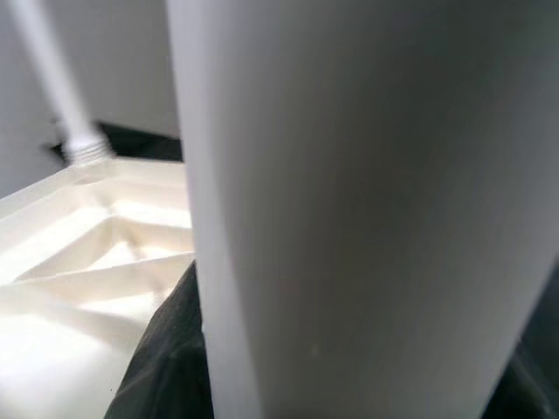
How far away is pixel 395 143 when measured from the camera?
0.157ft

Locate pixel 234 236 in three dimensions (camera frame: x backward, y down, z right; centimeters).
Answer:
(-5.9, 0.5, -0.8)

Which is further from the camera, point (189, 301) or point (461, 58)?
point (189, 301)

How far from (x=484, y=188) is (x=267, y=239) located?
3.3 cm

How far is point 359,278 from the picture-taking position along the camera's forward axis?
0.179 ft

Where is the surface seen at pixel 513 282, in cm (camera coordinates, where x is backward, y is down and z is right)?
(-5.8, 1.3, 3.8)

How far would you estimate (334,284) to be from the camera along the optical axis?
2.17 inches

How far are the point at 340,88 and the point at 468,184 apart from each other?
0.075 feet

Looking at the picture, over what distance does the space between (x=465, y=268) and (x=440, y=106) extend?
0.025m

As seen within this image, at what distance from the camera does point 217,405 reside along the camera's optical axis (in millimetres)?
67

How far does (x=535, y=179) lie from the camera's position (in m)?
0.052

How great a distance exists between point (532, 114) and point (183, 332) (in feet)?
0.212

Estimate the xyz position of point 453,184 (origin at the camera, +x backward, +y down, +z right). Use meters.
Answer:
(-0.050, -0.003, 0.024)

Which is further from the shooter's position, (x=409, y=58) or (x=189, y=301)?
(x=189, y=301)

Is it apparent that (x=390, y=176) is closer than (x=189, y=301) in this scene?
Yes

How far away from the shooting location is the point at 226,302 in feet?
0.206

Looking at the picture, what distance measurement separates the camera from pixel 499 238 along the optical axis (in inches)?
2.13

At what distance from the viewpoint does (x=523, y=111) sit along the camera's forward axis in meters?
0.048

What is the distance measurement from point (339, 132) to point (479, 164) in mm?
20

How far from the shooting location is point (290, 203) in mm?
52

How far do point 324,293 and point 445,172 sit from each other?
0.025m
